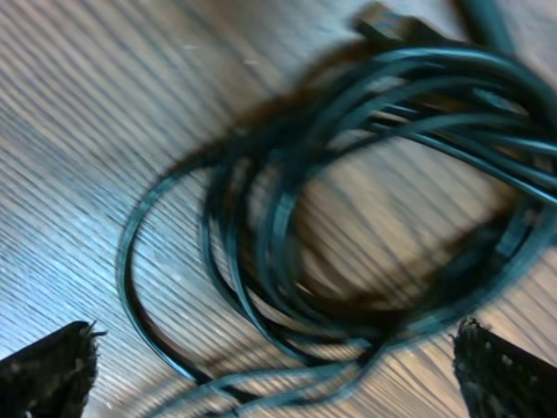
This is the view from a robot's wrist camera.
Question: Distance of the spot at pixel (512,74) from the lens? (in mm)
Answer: It's roughly 121 mm from the lens.

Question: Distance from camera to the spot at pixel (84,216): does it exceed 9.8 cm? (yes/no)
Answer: Yes.

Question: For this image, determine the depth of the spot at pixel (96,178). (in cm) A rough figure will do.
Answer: Depth: 14 cm.

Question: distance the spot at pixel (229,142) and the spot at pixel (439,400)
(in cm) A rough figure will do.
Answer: roughly 17 cm

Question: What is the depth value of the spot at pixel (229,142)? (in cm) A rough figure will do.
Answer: 14 cm from the camera.

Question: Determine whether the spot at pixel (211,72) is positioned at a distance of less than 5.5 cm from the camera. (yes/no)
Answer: No.

